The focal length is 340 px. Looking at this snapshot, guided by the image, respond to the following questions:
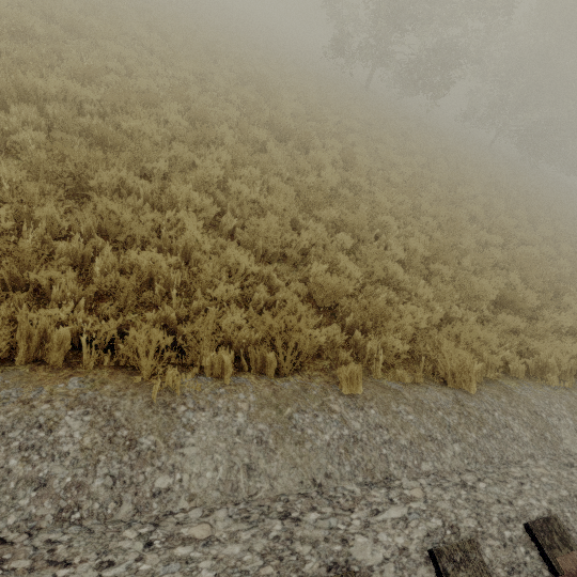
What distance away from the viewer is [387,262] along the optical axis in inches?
281

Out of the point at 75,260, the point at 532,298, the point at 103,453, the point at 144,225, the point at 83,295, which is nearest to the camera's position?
the point at 103,453

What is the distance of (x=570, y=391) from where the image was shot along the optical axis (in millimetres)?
5843

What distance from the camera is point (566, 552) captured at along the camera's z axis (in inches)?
121

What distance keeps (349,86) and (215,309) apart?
30.7 m

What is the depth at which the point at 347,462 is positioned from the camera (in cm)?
315

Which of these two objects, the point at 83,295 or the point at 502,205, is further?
the point at 502,205

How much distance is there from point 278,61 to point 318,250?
18.7m

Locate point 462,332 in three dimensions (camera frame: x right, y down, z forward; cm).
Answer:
(283, 72, 554)

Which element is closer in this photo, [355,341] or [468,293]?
[355,341]

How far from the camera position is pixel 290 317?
4124 millimetres

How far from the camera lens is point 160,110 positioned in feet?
26.3

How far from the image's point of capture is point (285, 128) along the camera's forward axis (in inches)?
455

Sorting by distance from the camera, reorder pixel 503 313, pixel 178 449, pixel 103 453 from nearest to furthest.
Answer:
pixel 103 453 < pixel 178 449 < pixel 503 313

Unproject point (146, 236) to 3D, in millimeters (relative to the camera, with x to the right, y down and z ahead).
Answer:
(-1947, -717, 4732)

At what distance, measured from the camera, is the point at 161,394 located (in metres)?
3.05

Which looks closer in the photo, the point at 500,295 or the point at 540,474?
the point at 540,474

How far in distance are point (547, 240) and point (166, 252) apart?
15.2 meters

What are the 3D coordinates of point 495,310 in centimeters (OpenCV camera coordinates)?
(459, 48, 752)

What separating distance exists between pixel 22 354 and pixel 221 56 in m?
16.9

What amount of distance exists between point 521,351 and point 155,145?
8412mm

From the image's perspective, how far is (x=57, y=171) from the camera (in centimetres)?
485

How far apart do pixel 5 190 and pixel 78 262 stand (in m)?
1.23
